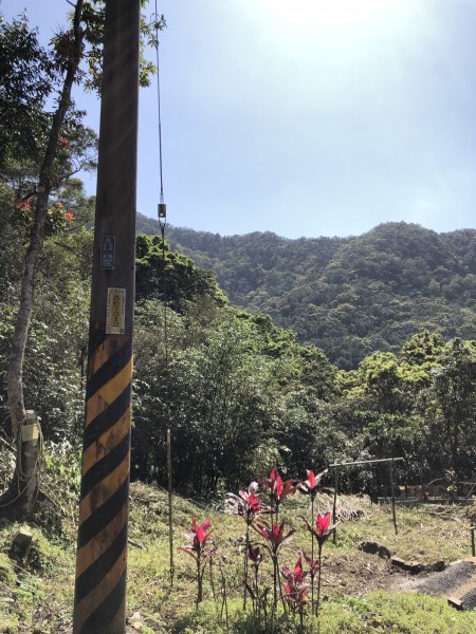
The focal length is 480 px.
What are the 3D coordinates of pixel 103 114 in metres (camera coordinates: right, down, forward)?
(-0.68, -1.02, 2.41)

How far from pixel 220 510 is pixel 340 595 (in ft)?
18.2

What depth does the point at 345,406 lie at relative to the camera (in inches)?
866

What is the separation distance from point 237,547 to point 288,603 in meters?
3.16

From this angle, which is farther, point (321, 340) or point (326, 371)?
point (321, 340)

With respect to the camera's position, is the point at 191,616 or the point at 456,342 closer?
the point at 191,616

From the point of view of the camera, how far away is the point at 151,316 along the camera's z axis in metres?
17.2

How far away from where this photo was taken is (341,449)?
17.3 metres

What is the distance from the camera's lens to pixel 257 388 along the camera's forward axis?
41.6ft

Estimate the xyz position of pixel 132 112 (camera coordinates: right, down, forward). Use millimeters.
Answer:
(-535, -1041, 2438)

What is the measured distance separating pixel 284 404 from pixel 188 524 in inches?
237

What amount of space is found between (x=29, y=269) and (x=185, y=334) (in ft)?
33.7

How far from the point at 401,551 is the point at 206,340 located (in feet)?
25.4

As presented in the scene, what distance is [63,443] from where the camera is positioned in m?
8.24

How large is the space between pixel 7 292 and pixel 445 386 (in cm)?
1568

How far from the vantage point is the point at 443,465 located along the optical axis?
1986 cm

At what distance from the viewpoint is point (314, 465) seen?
659 inches

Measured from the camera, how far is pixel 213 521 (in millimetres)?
9164

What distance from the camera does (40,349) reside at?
9.57 meters

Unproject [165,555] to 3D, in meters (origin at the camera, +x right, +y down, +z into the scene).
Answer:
(-0.94, 3.08, 6.20)

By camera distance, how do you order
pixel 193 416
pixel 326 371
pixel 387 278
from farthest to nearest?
pixel 387 278
pixel 326 371
pixel 193 416

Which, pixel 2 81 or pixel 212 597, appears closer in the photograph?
pixel 212 597

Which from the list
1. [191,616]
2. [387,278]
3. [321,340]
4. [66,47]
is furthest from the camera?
[387,278]
